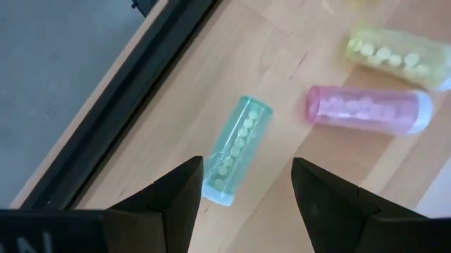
[request] I'm curious how long the green vial at (236,149) is. Roughly is fine. Don't use digits.
[reply] seven centimetres
[request] Could you tell me whether the green vial at (236,149) would fit into a gap 5.1 centimetres wide?
[reply] yes
[request] What's the depth of the green vial at (236,149) in this frame? Roughly is fine. Don't use digits.
[reply] fourteen centimetres
[request] Compute the depth of the pink vial at (366,111) in camera coordinates. Roughly is fine. Don't use digits.
[reply] thirteen centimetres
